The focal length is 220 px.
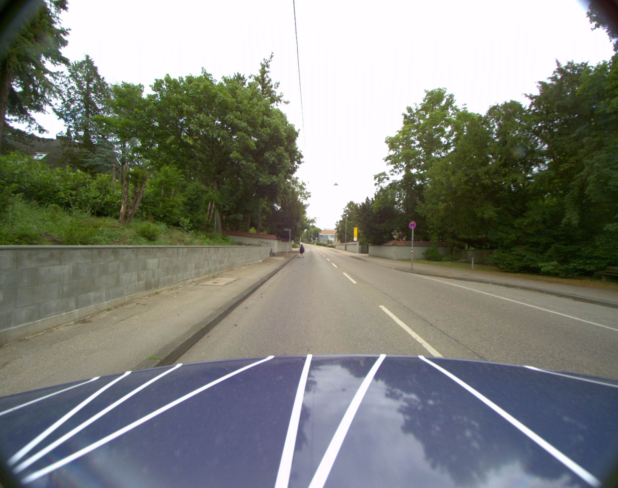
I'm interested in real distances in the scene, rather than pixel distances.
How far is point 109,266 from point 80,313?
0.91m

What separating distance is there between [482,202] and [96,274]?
56.4 ft

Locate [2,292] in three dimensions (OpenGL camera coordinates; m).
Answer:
(-3.91, -0.58, -2.76)

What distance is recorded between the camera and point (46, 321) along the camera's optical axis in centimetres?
322

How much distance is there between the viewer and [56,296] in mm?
3349

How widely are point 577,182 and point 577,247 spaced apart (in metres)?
4.13

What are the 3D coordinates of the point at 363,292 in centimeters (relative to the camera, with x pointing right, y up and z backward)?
(174, -152, -713)

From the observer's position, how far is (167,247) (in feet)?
24.9

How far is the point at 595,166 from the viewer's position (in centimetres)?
808

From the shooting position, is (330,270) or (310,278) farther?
(330,270)

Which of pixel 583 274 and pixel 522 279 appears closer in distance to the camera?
pixel 522 279

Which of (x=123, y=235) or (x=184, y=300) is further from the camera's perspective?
(x=123, y=235)

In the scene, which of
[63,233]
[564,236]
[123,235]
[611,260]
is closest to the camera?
[63,233]

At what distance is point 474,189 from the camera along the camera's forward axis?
12658mm

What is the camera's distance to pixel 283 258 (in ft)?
72.3

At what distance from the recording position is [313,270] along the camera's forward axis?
1353 cm

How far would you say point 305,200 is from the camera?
1454 inches

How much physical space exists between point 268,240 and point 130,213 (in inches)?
613

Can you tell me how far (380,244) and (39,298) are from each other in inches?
1034

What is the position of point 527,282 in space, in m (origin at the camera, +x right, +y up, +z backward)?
(9.83, -1.65, -9.83)

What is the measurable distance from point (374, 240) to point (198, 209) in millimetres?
19970

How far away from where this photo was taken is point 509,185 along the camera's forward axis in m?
10.7

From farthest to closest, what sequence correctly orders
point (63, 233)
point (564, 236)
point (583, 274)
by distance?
1. point (583, 274)
2. point (564, 236)
3. point (63, 233)
